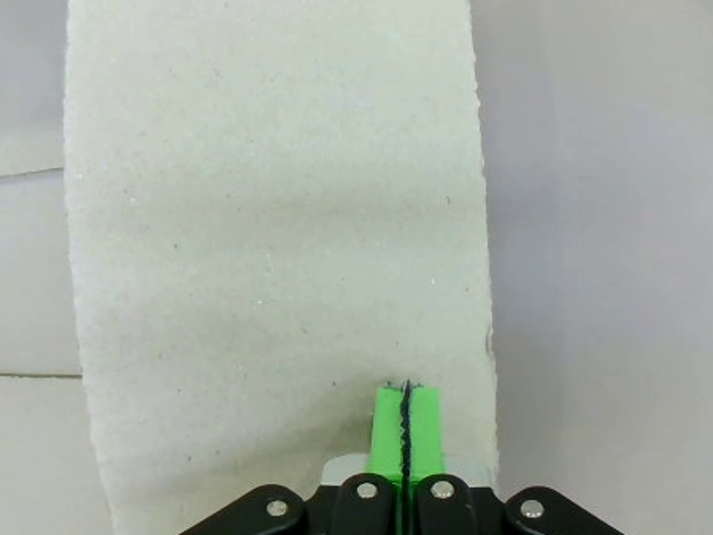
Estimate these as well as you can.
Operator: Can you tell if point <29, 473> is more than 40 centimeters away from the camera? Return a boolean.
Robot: false
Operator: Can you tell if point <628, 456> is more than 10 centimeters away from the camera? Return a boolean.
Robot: true
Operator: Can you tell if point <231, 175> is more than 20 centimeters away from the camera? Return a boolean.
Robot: false
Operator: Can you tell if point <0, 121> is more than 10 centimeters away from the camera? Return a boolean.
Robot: true
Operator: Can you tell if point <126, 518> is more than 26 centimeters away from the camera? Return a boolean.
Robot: false
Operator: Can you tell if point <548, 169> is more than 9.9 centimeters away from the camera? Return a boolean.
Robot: true
